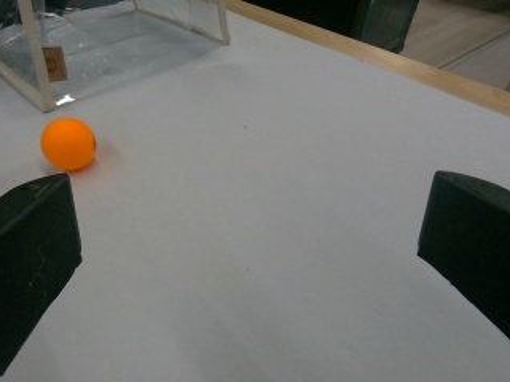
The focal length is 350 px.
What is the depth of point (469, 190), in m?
0.073
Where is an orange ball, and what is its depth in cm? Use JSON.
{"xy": [69, 139], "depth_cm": 25.5}
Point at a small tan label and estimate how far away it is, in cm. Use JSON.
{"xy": [54, 58], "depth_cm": 32.3}
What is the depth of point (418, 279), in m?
0.203
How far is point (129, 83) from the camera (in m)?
0.383
